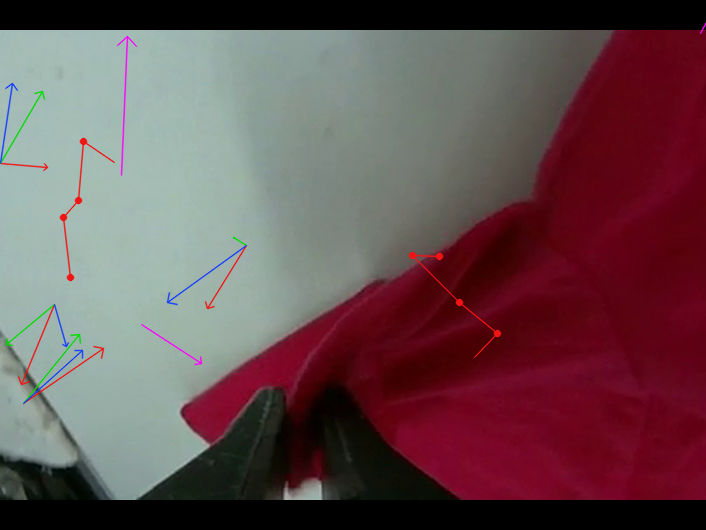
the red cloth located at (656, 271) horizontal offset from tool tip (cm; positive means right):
6.9
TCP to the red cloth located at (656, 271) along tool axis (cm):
1.0
